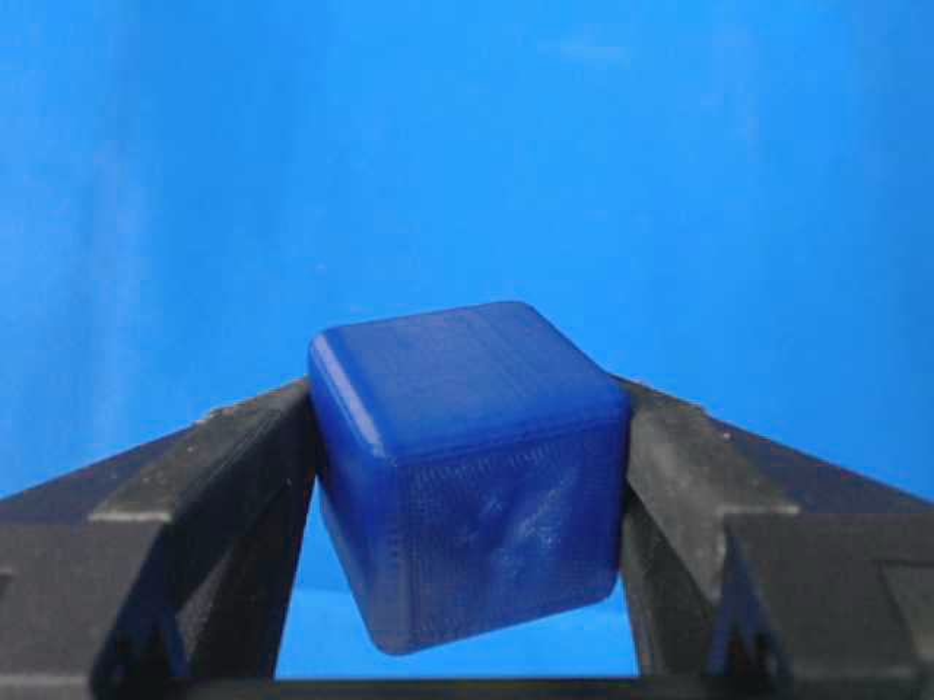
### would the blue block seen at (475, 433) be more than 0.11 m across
no

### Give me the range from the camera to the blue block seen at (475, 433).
0.124 m

